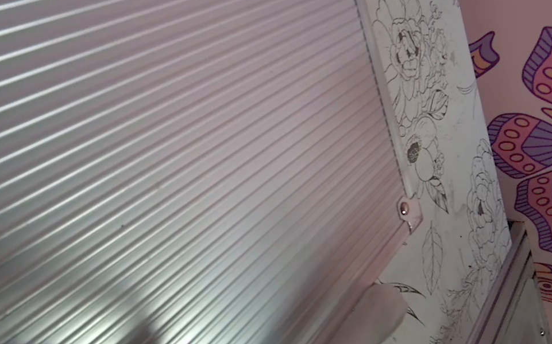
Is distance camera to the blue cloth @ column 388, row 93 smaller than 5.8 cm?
no blue cloth in view
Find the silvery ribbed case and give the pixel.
column 74, row 109
